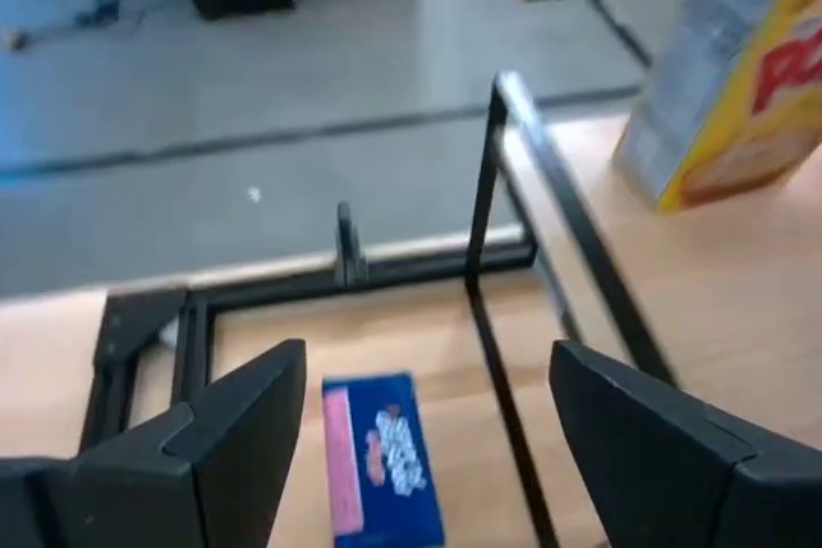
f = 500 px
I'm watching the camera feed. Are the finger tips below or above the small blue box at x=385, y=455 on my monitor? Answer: above
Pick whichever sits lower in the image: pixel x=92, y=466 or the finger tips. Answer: pixel x=92, y=466
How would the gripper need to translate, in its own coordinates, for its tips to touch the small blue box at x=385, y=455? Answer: left 1.2 centimetres, down 7.9 centimetres and forward 6.5 centimetres
